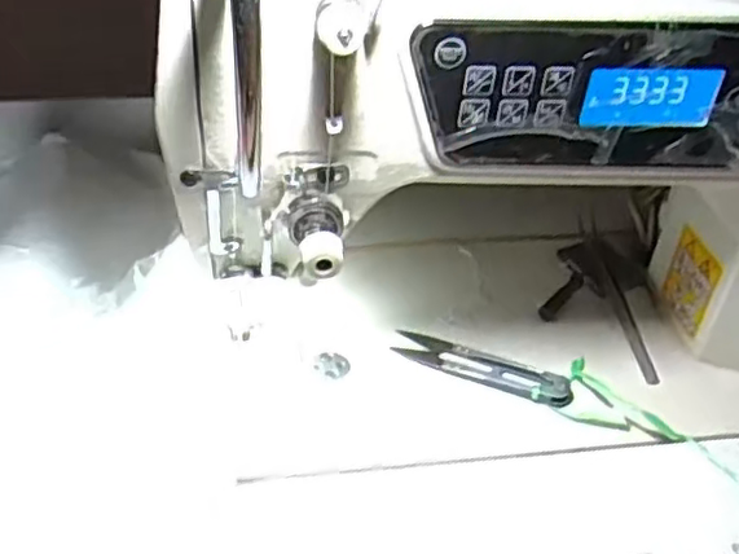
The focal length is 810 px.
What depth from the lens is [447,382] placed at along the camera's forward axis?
0.44 metres

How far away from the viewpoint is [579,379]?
44.7 cm

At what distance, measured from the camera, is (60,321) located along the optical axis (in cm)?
41.0

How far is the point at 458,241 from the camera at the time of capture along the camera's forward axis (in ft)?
1.76

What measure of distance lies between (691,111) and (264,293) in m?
0.25

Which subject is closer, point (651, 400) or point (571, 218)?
point (651, 400)

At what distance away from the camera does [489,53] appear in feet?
1.03

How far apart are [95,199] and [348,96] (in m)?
0.21

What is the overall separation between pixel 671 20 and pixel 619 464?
0.21 m

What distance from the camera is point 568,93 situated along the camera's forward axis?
32.8 cm

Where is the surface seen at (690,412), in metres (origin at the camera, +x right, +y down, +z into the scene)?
(0.170, 0.072, 0.440)

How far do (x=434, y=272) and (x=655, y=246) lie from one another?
134mm

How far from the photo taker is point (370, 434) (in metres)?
0.42

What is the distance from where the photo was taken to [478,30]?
30.7 cm

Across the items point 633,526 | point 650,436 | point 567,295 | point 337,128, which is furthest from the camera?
point 567,295

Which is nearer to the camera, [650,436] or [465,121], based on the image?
[465,121]

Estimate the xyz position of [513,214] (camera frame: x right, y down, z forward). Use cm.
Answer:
(9.5, -4.2, 54.6)

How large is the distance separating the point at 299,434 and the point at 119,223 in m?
0.16

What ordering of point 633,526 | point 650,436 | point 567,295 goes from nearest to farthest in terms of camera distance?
1. point 633,526
2. point 650,436
3. point 567,295

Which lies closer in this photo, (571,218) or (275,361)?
(275,361)

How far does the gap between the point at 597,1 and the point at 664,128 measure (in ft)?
0.21

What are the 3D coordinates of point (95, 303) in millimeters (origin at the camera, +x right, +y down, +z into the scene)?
(-144, 14, 423)

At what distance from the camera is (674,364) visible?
1.496ft
